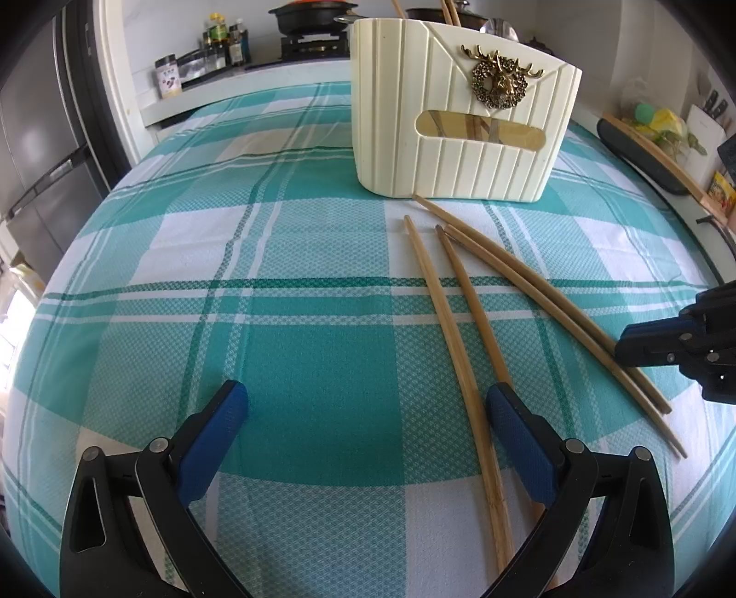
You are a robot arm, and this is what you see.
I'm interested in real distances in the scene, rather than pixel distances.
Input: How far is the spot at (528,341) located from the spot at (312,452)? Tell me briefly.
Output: Just about 112 mm.
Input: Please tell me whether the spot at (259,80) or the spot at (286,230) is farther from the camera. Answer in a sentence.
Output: It's the spot at (259,80).
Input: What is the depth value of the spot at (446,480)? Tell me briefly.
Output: 91 mm.
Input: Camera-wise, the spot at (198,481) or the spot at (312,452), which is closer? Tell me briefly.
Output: The spot at (198,481).
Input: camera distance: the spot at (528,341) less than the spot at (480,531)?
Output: Nope
